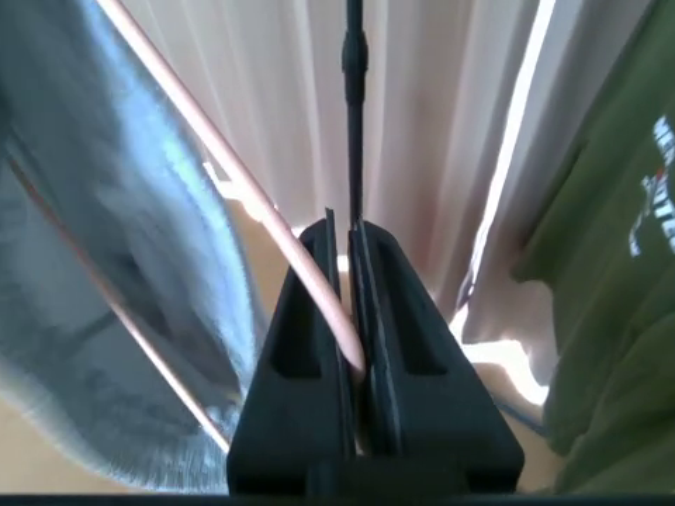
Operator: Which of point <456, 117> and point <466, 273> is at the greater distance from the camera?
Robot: Point <466, 273>
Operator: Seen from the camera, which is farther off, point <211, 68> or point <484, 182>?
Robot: Point <211, 68>
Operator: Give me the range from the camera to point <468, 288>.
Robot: About 103.7 cm
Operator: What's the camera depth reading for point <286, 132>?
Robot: About 99.9 cm
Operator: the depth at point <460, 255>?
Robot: About 97.2 cm
